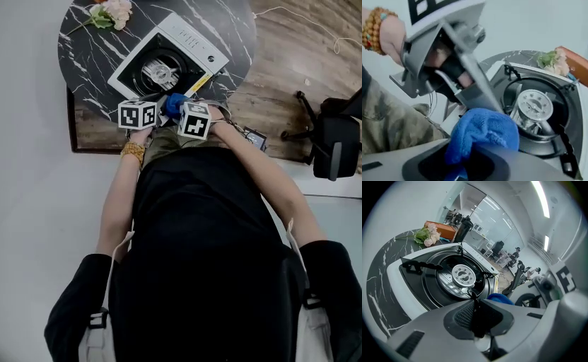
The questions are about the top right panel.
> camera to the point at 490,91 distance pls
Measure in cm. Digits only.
10.9
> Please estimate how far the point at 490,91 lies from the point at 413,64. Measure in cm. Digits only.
10.4
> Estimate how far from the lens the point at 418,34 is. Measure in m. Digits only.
0.066
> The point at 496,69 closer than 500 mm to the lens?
Yes.
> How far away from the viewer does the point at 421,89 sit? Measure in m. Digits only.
0.111
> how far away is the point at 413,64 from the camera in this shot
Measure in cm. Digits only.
8.3
